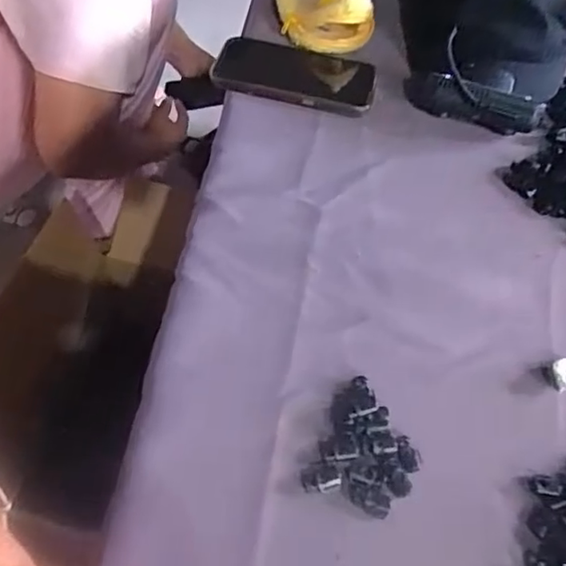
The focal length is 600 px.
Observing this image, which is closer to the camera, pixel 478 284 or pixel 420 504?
pixel 420 504

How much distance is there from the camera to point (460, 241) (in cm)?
46.2

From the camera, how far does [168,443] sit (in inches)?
13.77

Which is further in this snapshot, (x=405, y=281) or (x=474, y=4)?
(x=474, y=4)

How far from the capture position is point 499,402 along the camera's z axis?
39.0 cm

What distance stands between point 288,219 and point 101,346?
0.512m

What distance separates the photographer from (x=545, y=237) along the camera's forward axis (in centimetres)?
47.8

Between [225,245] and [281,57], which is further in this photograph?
[281,57]

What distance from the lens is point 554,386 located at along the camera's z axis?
0.398 meters

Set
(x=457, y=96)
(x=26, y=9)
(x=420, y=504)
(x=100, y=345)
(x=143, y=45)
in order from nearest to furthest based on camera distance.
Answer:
(x=420, y=504)
(x=457, y=96)
(x=26, y=9)
(x=143, y=45)
(x=100, y=345)

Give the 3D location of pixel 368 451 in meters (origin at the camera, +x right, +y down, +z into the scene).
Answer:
(0.050, 0.098, 0.358)

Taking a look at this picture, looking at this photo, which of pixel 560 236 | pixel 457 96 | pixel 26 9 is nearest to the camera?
pixel 560 236

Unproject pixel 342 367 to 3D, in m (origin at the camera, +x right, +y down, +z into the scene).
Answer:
(0.038, 0.054, 0.391)

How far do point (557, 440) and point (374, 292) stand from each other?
145 millimetres

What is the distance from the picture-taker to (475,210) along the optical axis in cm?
48.8

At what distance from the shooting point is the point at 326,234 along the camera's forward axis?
45.1cm

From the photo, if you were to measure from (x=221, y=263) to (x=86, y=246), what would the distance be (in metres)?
0.415

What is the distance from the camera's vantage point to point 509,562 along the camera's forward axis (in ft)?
1.107

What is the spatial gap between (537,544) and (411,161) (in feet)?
0.994

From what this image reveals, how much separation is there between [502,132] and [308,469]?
0.354 meters

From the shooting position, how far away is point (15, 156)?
2.460 ft

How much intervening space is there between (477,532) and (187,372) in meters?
0.189

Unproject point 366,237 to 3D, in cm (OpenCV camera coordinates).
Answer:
(6.3, -3.4, 45.4)
